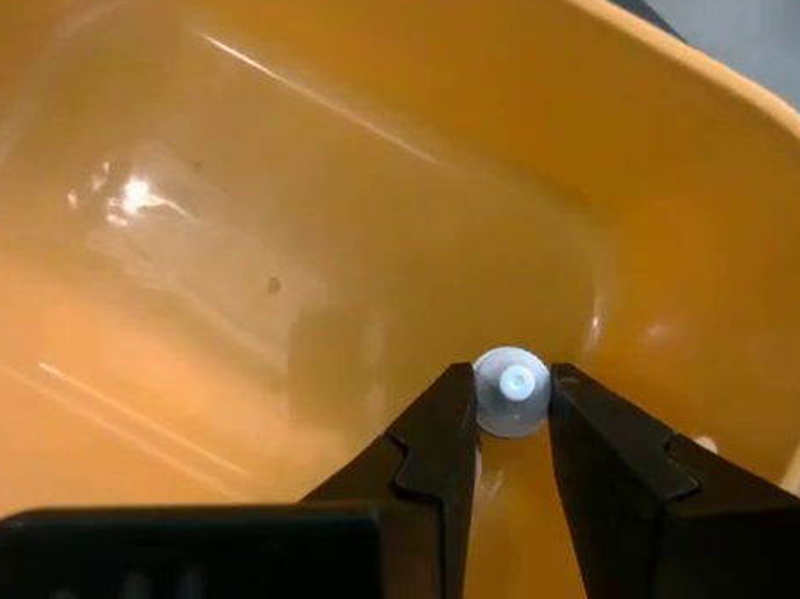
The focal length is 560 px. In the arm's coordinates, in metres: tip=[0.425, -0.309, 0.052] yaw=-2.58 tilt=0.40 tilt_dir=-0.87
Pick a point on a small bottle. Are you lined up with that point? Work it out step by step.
Small bottle: at (509, 388)
Going straight down, the gripper lands at: (517, 384)
Gap right in the picture ≈ -0.002 m
Gap up in the picture ≈ 0.000 m
Picture right, in the arm's axes = (cos(yaw), sin(yaw)) = (cos(-2.58), sin(-2.58)) = (-0.846, -0.533)
Picture up, in the arm's axes = (-sin(yaw), cos(yaw)) = (0.533, -0.846)
Move = gap right × picture right + gap up × picture up = -0.002 × (-0.846, -0.533) + 0.000 × (0.533, -0.846) = (0.002, 0.001) m
Goal = tip + move = (0.425, -0.309) + (0.002, 0.001) = (0.427, -0.308) m
Distance to move = √(0.002² + 0.001²) = 0.002 m
Lined up (within 0.02 m)? 0.002 < 0.02, so yes
